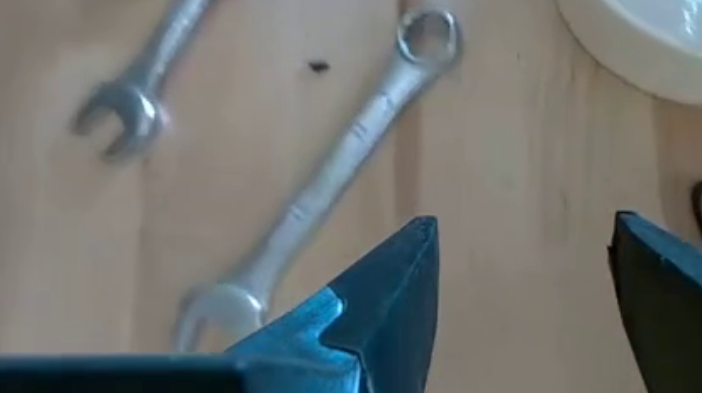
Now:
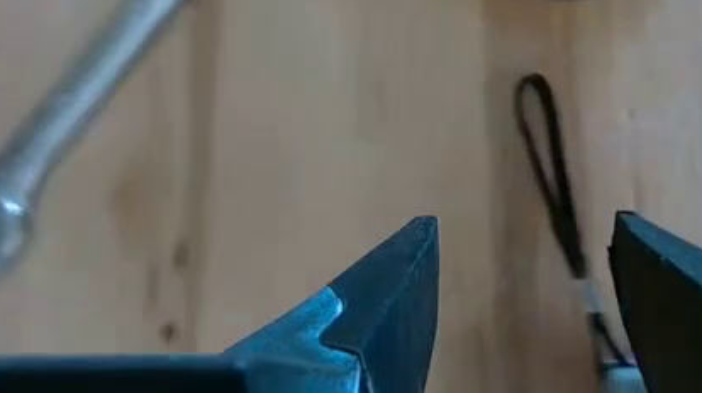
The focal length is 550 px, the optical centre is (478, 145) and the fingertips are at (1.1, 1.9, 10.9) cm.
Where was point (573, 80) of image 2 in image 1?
out of view
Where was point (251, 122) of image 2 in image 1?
[450, 228]
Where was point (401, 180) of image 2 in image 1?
[585, 280]
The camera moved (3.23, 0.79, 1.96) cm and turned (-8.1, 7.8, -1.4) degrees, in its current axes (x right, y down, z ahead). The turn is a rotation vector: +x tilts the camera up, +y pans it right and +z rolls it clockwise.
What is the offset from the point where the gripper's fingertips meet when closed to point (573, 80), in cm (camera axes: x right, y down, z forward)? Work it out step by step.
Same point in image 1: out of view, so can't triangulate
Depth by eye ≈ 16.8 cm
Right of the camera = (x - centre x) * depth / focal length = (573 - 478) * 16.8 / 550 = 2.9 cm
Down from the camera = (y - centre y) * depth / focal length = (80 - 145) * 16.8 / 550 = -2.0 cm
From the fingertips = (right, down, depth) - fingertips = (2.9, -2.0, 16.8) - (1.1, 1.9, 10.9) = (1.8, -3.9, 5.9) cm
Would the fingertips close on that exact spot? no
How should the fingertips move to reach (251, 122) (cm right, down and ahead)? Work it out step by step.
Same point in image 1: (450, 228)
Lens distortion: small
Corrected for the turn = (450, 228) rotated by (8.1, -7.8, 1.4) degrees = (373, 149)
Parallax in x = 373 - 251 = 122 px
Pixels from centre = 373 - 478 = -105 px
Depth = (focal length * move right - pixels from centre * move ahead) / parallax = (550 * 3.23 - (-105) * 1.96) / 122 = (1776.5 - (-205.8)) / 122 = 1982.3 / 122 = 16.2 cm
Right of the camera = (x - centre x) * depth / focal length = (251 - 478) * 16.2 / 550 = -6.7 cm
Down from the camera = (y - centre y) * depth / focal length = (122 - 145) * 16.2 / 550 = -0.7 cm
From the fingertips = (right, down, depth) - fingertips = (-6.7, -0.7, 16.2) - (1.1, 1.9, 10.9) = (-7.8, -2.6, 5.3) cm
Would the fingertips close on that exact spot? no
